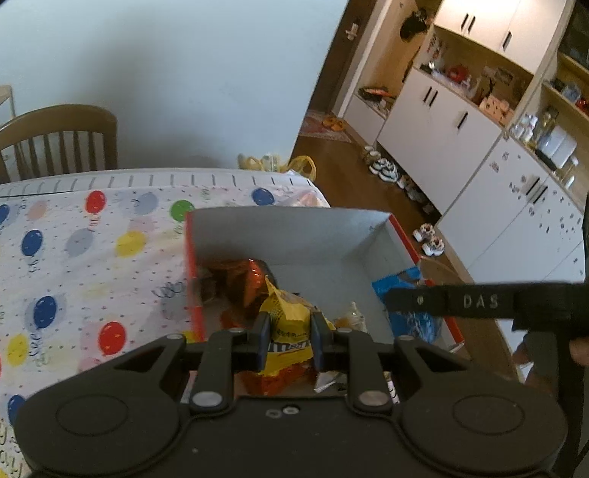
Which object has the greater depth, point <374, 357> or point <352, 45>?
Of point <374, 357> and point <352, 45>, the one with the larger depth is point <352, 45>.

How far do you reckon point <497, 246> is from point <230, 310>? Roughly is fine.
Measured point to point, point <497, 246> and point <230, 310> are 173 centimeters apart.

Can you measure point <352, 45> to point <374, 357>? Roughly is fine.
Point <352, 45> and point <374, 357> sit about 300 centimeters from each other.

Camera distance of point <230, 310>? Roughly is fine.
The photo places point <230, 310> at a depth of 28 centimeters.

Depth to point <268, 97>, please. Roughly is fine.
In camera coordinates, point <268, 97> has a depth of 104 centimeters.

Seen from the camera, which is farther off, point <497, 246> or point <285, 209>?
As for point <497, 246> and point <285, 209>, the farther away is point <497, 246>.

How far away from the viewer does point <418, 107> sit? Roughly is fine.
Seen from the camera, point <418, 107> lies at a depth of 187 centimeters.

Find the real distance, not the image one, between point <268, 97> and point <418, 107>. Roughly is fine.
Point <268, 97> and point <418, 107> are 142 centimeters apart.

